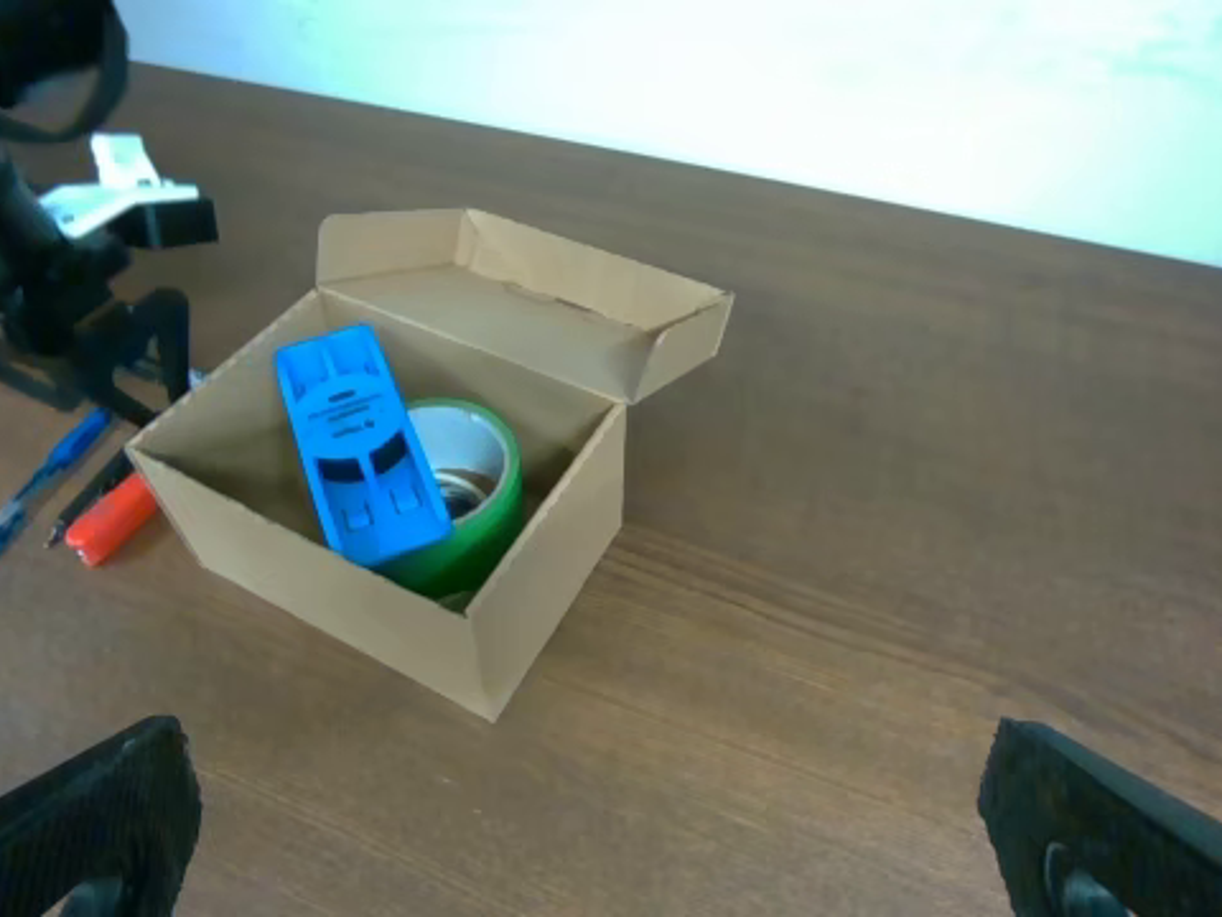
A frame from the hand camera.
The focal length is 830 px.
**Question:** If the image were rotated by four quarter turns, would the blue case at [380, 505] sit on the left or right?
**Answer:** left

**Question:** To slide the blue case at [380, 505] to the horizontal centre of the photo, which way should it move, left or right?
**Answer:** right

